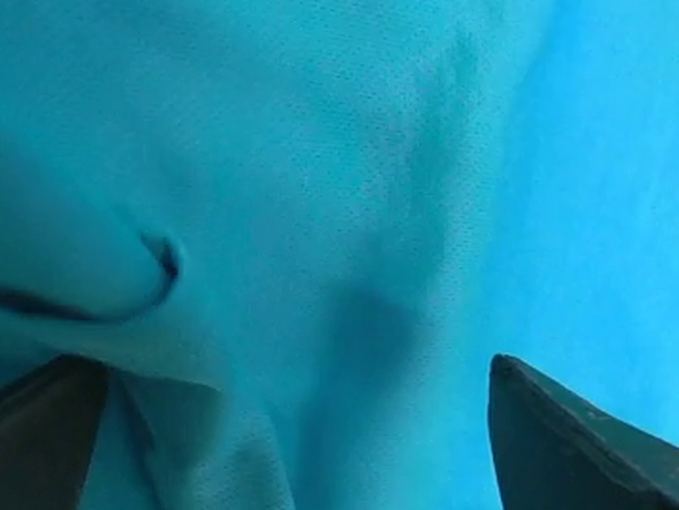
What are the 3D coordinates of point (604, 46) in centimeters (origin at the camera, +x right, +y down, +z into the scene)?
(7.5, -5.9, 21.3)

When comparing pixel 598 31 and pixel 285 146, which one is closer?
pixel 285 146

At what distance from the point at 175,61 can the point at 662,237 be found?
187 mm

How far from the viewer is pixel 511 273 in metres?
0.207

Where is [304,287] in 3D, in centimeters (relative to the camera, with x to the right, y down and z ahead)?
(-0.8, 0.7, 16.6)

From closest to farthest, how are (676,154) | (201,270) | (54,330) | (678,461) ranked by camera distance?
(678,461)
(54,330)
(201,270)
(676,154)

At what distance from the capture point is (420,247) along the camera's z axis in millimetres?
182

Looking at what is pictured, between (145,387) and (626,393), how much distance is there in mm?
184

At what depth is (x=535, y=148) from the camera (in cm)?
20.4

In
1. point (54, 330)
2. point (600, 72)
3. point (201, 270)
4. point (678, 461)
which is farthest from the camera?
point (600, 72)

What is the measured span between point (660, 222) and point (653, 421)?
78 mm

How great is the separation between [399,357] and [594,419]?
0.082 meters

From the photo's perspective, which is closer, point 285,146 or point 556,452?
point 556,452

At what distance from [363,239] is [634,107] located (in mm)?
110

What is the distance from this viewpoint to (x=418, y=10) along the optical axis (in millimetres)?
166

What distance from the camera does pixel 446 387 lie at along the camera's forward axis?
19.6 cm

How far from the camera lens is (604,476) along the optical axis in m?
0.088

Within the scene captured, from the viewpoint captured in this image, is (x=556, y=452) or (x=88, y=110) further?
(x=88, y=110)

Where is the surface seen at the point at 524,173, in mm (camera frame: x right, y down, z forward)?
(50, -22, 203)

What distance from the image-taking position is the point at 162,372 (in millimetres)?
138

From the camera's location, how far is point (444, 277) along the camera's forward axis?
188mm

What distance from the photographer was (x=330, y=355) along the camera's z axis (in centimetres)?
17.6

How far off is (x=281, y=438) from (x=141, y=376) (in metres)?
0.045
